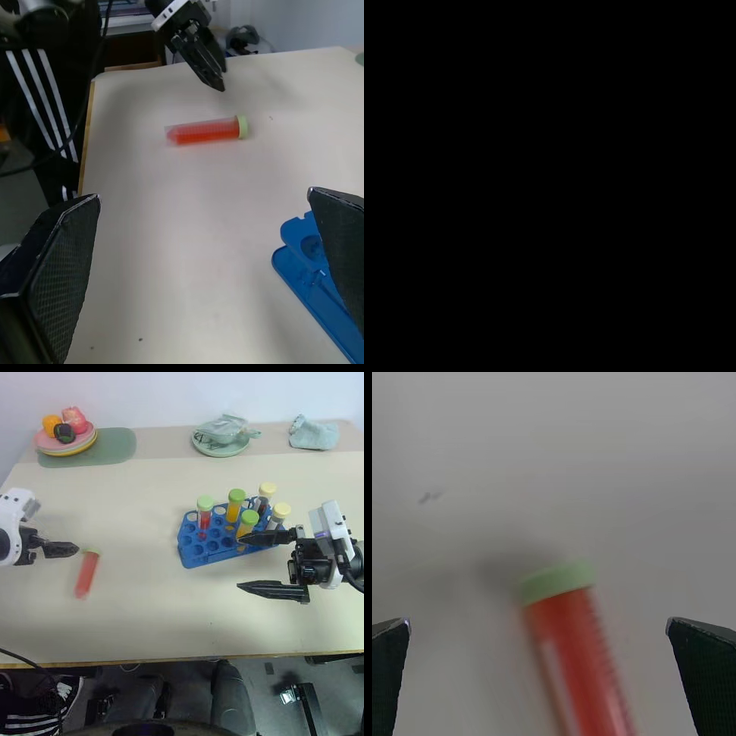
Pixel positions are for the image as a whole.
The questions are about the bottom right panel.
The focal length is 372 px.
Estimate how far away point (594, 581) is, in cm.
17.1
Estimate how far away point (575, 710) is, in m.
0.155
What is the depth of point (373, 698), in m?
0.076
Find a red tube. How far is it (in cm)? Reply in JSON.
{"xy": [581, 687], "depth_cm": 15.4}
